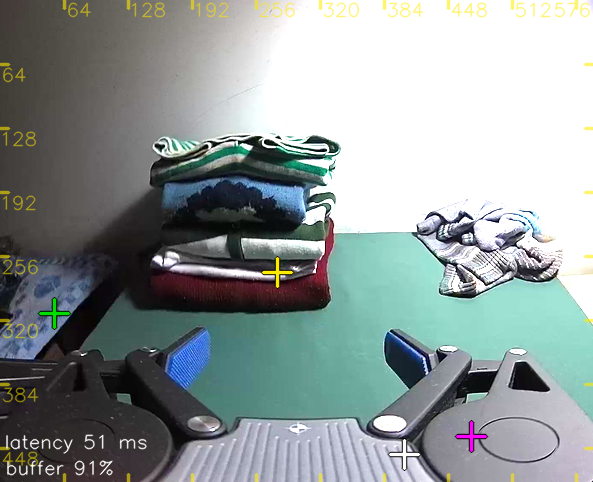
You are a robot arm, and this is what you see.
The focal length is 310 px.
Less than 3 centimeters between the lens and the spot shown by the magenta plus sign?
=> Nope
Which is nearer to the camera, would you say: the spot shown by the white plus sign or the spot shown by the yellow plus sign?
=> That's the spot shown by the white plus sign.
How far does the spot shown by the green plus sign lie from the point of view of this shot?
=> Depth: 44.8 centimeters.
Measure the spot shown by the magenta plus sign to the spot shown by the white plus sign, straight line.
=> 1.5 centimeters
